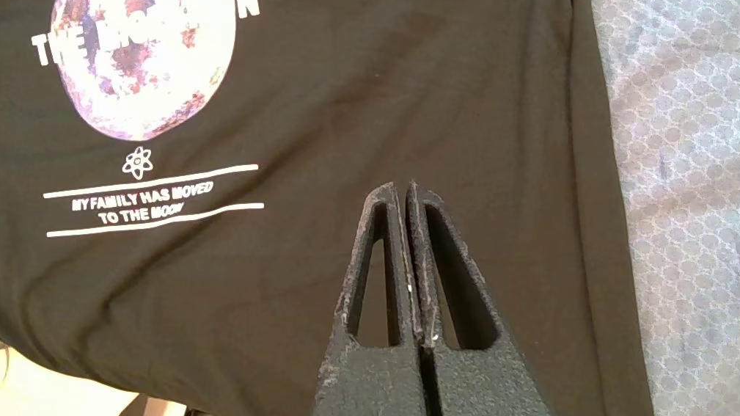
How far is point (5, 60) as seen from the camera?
1.017 feet

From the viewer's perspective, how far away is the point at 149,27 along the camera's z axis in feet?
0.912

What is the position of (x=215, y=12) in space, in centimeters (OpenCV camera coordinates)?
(-8.9, -11.2, 26.5)

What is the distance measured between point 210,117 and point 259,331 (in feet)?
0.413

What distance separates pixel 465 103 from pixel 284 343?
16.3 cm

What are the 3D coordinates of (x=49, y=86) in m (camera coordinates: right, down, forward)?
(-0.210, -0.079, 0.302)

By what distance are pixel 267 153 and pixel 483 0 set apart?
0.136 meters

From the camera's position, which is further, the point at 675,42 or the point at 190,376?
the point at 190,376

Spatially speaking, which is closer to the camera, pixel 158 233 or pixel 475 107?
pixel 475 107

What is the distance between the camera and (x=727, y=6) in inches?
8.05

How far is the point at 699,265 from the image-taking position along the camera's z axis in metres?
0.210

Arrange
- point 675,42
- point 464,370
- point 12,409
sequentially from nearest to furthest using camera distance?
point 464,370 < point 675,42 < point 12,409

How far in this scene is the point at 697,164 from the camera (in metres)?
0.209

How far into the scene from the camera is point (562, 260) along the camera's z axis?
22.2 cm

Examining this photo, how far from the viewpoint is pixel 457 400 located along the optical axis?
2.74 inches

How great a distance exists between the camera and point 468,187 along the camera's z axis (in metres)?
0.233

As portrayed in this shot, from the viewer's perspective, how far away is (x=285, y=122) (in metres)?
0.256

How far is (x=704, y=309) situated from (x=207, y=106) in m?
0.270

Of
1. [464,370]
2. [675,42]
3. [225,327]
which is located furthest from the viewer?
[225,327]

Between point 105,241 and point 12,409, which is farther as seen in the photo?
point 12,409

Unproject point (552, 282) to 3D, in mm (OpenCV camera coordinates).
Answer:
(86, 35, 223)

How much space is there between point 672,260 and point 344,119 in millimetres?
170

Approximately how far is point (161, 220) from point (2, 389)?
1.209 metres
